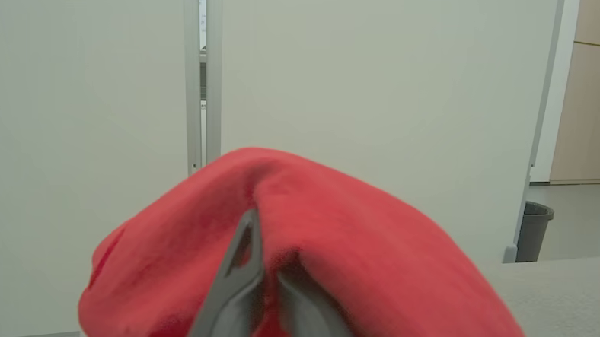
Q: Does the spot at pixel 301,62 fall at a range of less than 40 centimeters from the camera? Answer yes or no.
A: No.
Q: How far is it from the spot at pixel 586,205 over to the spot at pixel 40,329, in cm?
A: 365.3 centimeters.
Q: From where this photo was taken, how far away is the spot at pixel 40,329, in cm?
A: 83.6 centimeters.
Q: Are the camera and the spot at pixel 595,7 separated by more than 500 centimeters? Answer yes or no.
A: No.
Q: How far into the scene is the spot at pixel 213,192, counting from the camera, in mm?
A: 125 millimeters.
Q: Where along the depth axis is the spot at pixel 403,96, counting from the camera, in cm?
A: 106.2 centimeters.
